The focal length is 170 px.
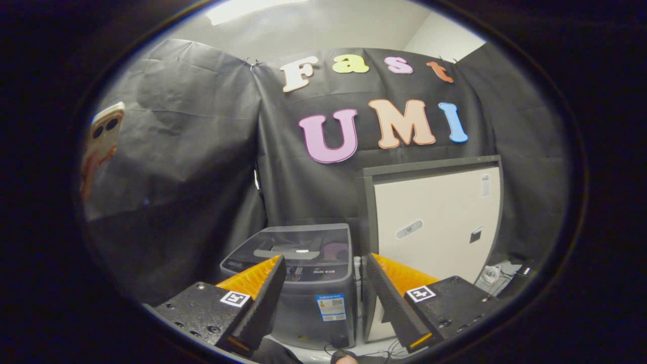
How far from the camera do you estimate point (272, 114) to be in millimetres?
422

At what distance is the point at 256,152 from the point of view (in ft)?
1.486

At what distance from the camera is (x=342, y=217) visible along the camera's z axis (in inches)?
17.30

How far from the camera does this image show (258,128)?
437 millimetres

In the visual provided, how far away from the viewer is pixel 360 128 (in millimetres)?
410

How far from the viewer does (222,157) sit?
1.263 feet

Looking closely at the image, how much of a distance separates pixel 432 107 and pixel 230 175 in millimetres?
638

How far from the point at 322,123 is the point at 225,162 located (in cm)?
29.6

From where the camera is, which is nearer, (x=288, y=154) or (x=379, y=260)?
(x=379, y=260)

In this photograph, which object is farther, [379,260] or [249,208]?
[249,208]

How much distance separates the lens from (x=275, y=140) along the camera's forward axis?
43.6 cm

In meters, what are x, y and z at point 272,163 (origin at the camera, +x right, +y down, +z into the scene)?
(-0.155, -0.081, 0.444)

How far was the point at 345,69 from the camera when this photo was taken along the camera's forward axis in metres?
0.379

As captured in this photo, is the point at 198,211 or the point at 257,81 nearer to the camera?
the point at 198,211

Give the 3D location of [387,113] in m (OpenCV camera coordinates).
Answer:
(0.168, -0.238, 0.392)

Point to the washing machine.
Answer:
(297, 283)

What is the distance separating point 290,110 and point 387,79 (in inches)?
12.49

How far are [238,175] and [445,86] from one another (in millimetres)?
767
